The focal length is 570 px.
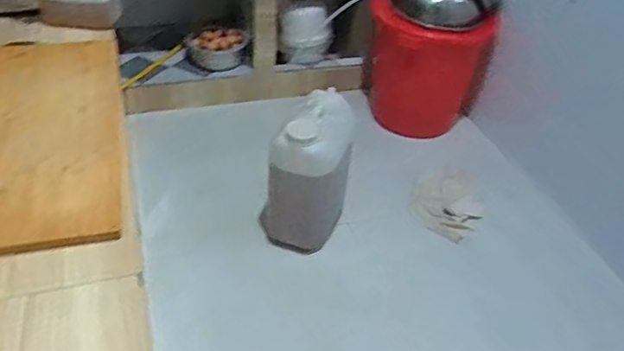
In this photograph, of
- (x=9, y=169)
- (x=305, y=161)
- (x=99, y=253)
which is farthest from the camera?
(x=305, y=161)

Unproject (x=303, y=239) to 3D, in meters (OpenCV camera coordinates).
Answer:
(-0.027, 0.207, 1.844)

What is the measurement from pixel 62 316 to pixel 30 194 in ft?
0.824

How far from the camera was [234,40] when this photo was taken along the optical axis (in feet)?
7.542

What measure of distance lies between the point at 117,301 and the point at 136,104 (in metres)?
1.774

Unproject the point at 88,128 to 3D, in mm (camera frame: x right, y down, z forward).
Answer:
(-437, -92, 1105)

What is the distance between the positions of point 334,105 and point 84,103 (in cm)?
78.7

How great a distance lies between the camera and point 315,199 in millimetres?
1768

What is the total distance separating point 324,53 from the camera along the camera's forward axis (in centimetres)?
260.4

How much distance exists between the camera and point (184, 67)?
7.824ft

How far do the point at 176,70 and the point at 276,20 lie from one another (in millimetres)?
476

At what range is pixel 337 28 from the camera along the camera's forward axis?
8.196 ft

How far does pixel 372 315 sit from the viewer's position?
187.6 cm

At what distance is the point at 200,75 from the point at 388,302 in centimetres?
122.4

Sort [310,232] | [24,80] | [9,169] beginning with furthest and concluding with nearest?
[310,232], [24,80], [9,169]

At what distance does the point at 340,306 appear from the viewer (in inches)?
74.76

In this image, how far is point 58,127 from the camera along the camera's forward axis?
1.097 meters

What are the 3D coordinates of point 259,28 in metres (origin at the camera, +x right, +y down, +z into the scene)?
(-0.210, -0.590, 2.275)

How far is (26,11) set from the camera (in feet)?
4.920

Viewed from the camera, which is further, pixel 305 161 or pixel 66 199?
pixel 305 161

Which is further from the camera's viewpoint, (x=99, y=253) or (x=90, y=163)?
(x=90, y=163)

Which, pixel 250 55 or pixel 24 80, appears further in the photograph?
pixel 250 55

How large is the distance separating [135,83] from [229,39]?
461 mm
